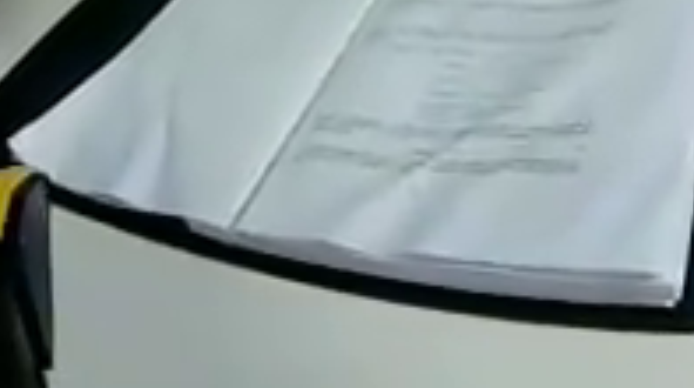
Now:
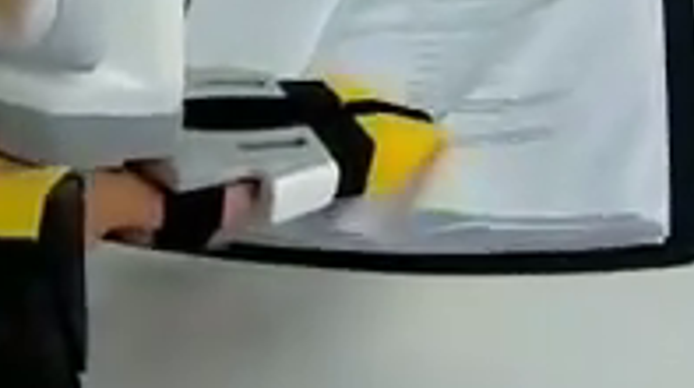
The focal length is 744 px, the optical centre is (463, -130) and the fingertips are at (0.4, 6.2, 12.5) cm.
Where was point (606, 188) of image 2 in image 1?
[625, 239]
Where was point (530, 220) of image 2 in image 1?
[543, 265]
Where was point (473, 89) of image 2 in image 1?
[501, 110]
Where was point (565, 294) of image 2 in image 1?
[576, 348]
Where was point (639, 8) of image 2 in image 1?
[685, 42]
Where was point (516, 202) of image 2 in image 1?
[530, 243]
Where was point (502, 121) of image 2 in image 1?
[526, 149]
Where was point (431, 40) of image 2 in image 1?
[464, 49]
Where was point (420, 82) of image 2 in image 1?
[446, 94]
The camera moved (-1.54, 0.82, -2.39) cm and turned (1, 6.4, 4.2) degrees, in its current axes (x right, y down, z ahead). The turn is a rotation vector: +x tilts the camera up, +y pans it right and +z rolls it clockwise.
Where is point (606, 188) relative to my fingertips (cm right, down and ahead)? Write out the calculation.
In image 1: (625, 239)
Lens distortion: too large to triangulate
Estimated depth ≈ 25.5 cm
Right of the camera ≈ 5.3 cm
Down from the camera ≈ 11.8 cm
From the fingertips = (right, down, depth) - fingertips = (5.3, 11.8, 25.5) - (0.4, 6.2, 12.5) = (4.9, 5.6, 13.0) cm
Between the fingers? no
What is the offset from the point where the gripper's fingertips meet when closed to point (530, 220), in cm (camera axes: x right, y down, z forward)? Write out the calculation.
In image 1: (543, 265)
Lens distortion: too large to triangulate
Estimated depth ≈ 25.3 cm
Right of the camera ≈ 2.5 cm
Down from the camera ≈ 12.9 cm
From the fingertips = (right, down, depth) - fingertips = (2.5, 12.9, 25.3) - (0.4, 6.2, 12.5) = (2.1, 6.7, 12.8) cm
Between the fingers? no
